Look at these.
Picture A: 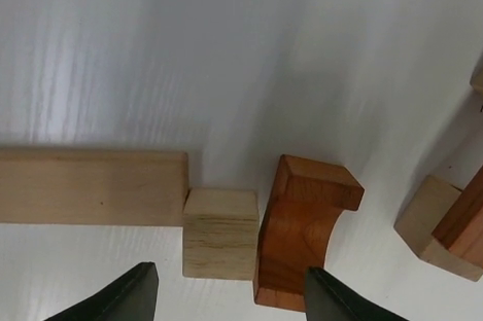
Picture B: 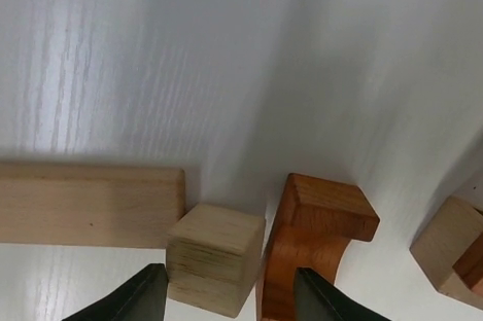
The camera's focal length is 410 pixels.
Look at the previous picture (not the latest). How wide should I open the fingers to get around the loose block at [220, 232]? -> 2.9 centimeters
